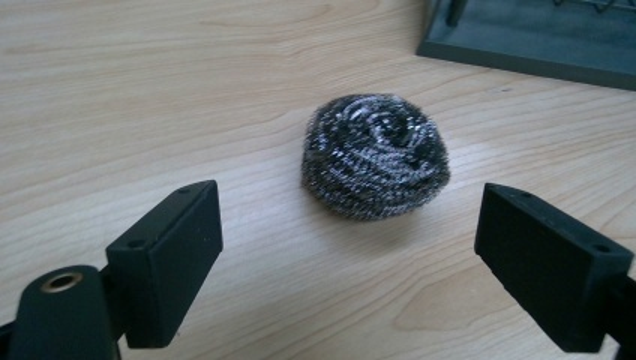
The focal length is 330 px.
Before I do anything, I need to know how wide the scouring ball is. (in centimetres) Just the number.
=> 6.6
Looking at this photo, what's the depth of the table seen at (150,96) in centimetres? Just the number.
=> 19.5
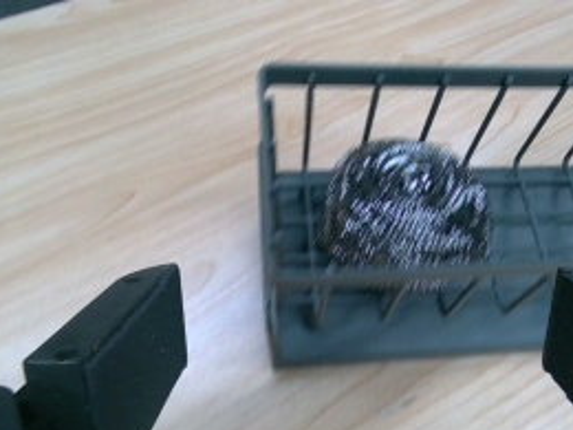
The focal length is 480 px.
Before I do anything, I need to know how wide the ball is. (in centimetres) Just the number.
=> 6.2
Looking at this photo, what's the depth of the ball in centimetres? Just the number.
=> 18.1
